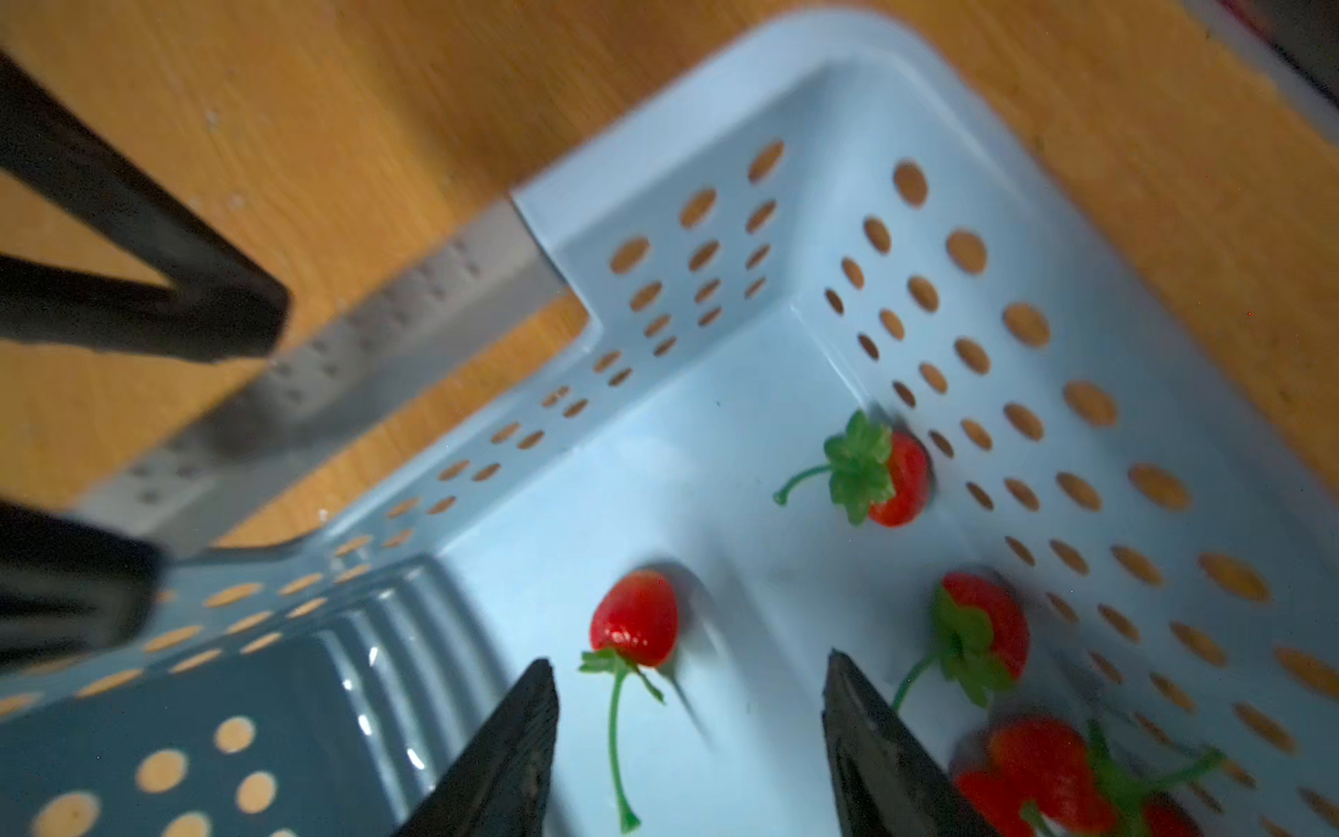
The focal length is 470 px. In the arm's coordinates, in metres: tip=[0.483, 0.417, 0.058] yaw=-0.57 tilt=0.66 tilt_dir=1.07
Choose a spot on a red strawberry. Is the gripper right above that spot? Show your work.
Red strawberry: at (634, 623)
Where the gripper would land: (680, 637)
Error right in the image ≈ -0.012 m
Error up in the image ≈ 0.004 m
Image right, in the arm's axes = (cos(yaw), sin(yaw)) = (cos(-0.57), sin(-0.57)) = (0.842, -0.540)
Image up, in the arm's axes = (-sin(yaw), cos(yaw)) = (0.540, 0.842)
Move = error right × image right + error up × image up = -0.012 × (0.842, -0.540) + 0.004 × (0.540, 0.842) = (-0.008, 0.010) m
Goal = tip + move = (0.483, 0.417) + (-0.008, 0.010) = (0.475, 0.427) m
Length of the move = √((-0.008)² + 0.010²) = 0.013 m
Lined up (within 0.02 m)? 0.013 < 0.02, so yes
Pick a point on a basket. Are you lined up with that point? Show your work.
Basket: at (811, 239)
Where the gripper would land: (680, 637)
Error right in the image ≈ 0.033 m
Error up in the image ≈ 0.095 m
Image right, in the arm's axes = (cos(yaw), sin(yaw)) = (cos(-0.57), sin(-0.57)) = (0.842, -0.540)
Image up, in the arm's axes = (-sin(yaw), cos(yaw)) = (0.540, 0.842)
Move = error right × image right + error up × image up = 0.033 × (0.842, -0.540) + 0.095 × (0.540, 0.842) = (0.079, 0.062) m
Goal = tip + move = (0.483, 0.417) + (0.079, 0.062) = (0.562, 0.479) m
Length of the move = √(0.079² + 0.062²) = 0.100 m
Lined up (within 0.02 m)? 0.100 ≥ 0.02, so no
